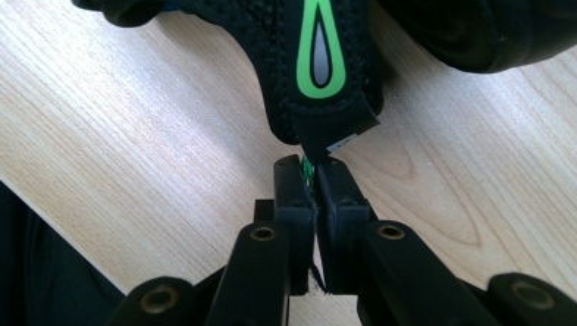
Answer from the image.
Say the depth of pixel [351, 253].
0.075 m
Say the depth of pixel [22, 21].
0.116 m
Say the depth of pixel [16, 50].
0.117 m
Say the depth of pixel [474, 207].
0.127 m
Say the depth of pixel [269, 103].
0.061 m
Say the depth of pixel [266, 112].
0.063 m
